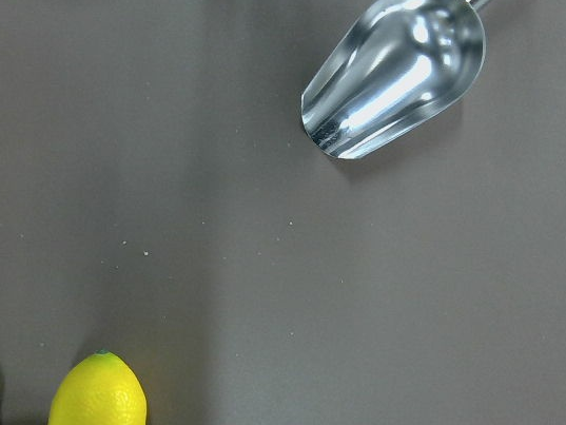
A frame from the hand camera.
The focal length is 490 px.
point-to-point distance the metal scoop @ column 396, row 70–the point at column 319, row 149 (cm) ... 8.5
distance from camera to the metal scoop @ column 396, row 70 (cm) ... 38.0
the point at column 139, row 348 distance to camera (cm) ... 38.0
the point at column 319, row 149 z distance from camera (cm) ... 39.6
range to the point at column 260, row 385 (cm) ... 38.2
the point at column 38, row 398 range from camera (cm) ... 37.5
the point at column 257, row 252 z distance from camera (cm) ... 38.9
